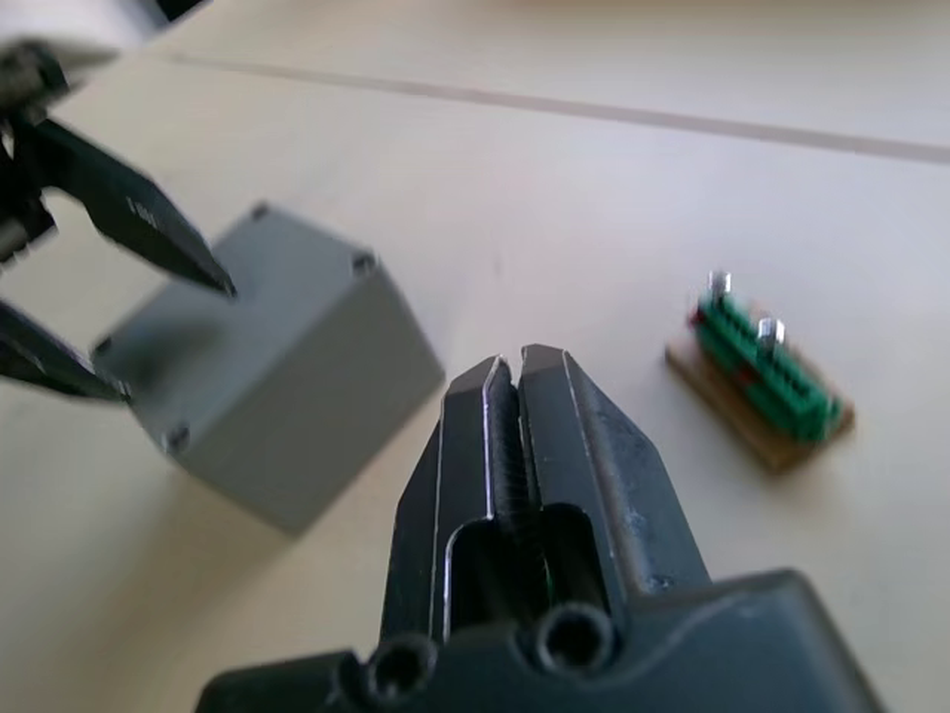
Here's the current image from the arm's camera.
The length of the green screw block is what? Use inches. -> 1.9
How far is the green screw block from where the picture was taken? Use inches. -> 5.7
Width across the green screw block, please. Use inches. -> 0.6
